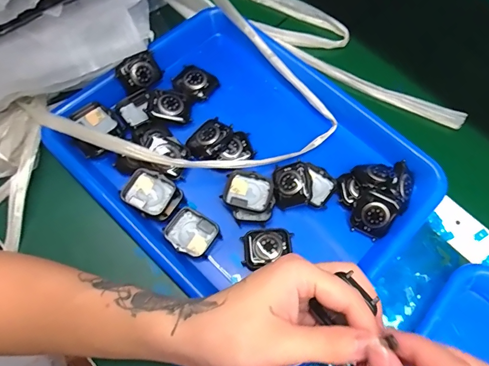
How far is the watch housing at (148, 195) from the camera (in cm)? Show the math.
Opposite edges: (129, 180), (169, 203)
True size ≈ 4.3 cm
Size in pixels = √((169 - 129)² + (203 - 180)²) = 46 px
Focal length ≈ 370 px
Distance = focal length × true size / size in pixels = 370 × 4.3 / 46 = 34.6 cm
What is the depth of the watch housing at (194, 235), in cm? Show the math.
Opposite edges: (171, 219), (209, 246)
True size ≈ 4.4 cm
Size in pixels = √((209 - 171)² + (246 - 219)²) = 47 px
Distance = focal length × true size / size in pixels = 370 × 4.4 / 47 = 34.6 cm
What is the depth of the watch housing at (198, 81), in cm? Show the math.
Opposite edges: (179, 73), (211, 94)
True size ≈ 4.3 cm
Size in pixels = √((211 - 179)² + (94 - 73)²) = 38 px
Distance = focal length × true size / size in pixels = 370 × 4.3 / 38 = 41.9 cm
